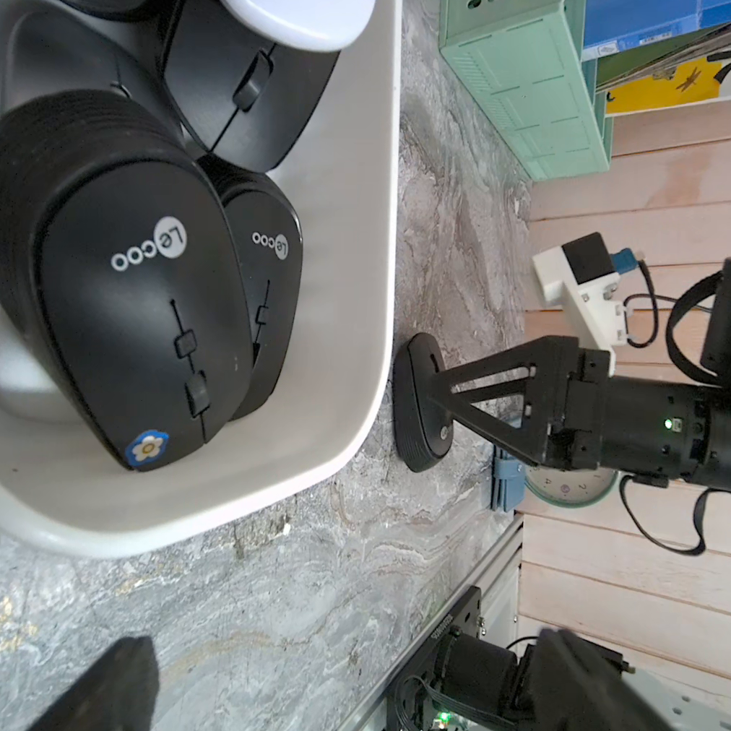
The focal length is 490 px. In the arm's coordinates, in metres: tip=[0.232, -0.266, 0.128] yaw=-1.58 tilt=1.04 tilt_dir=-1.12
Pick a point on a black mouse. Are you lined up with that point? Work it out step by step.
Black mouse: pixel (99, 235)
Going straight down, the gripper lands at: (49, 526)
Error right in the image ≈ -0.015 m, ignoring height (the point only appears right of the landing spot because of the viewpoint)
Error up in the image ≈ 0.078 m
Image right, in the arm's axes = (cos(yaw), sin(yaw)) = (cos(-1.58), sin(-1.58)) = (-0.009, -1.000)
Image up, in the arm's axes = (-sin(yaw), cos(yaw)) = (1.000, -0.009)
Move = error right × image right + error up × image up = -0.015 × (-0.009, -1.000) + 0.078 × (1.000, -0.009) = (0.078, 0.014) m
Goal = tip + move = (0.232, -0.266) + (0.078, 0.014) = (0.310, -0.252) m
Length of the move = √(0.078² + 0.014²) = 0.079 m
Lined up (within 0.02 m)? 0.079 ≥ 0.02, so no
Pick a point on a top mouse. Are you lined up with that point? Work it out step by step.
Top mouse: pixel (243, 85)
Going straight down, the gripper lands at: (49, 526)
Error right in the image ≈ 0.042 m
Error up in the image ≈ 0.132 m
Image right, in the arm's axes = (cos(yaw), sin(yaw)) = (cos(-1.58), sin(-1.58)) = (-0.009, -1.000)
Image up, in the arm's axes = (-sin(yaw), cos(yaw)) = (1.000, -0.009)
Move = error right × image right + error up × image up = 0.042 × (-0.009, -1.000) + 0.132 × (1.000, -0.009) = (0.132, -0.043) m
Goal = tip + move = (0.232, -0.266) + (0.132, -0.043) = (0.364, -0.309) m
Length of the move = √(0.132² + (-0.043)²) = 0.139 m
Lined up (within 0.02 m)? 0.139 ≥ 0.02, so no
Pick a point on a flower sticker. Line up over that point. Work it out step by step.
Flower sticker: pixel (147, 449)
Going straight down, the gripper lands at: (49, 526)
Error right in the image ≈ 0.009 m
Error up in the image ≈ 0.026 m
Image right, in the arm's axes = (cos(yaw), sin(yaw)) = (cos(-1.58), sin(-1.58)) = (-0.009, -1.000)
Image up, in the arm's axes = (-sin(yaw), cos(yaw)) = (1.000, -0.009)
Move = error right × image right + error up × image up = 0.009 × (-0.009, -1.000) + 0.026 × (1.000, -0.009) = (0.026, -0.009) m
Goal = tip + move = (0.232, -0.266) + (0.026, -0.009) = (0.258, -0.275) m
Length of the move = √(0.026² + (-0.009)²) = 0.028 m
Lined up to begin with (within 0.02 m)? 0.028 ≥ 0.02, so no
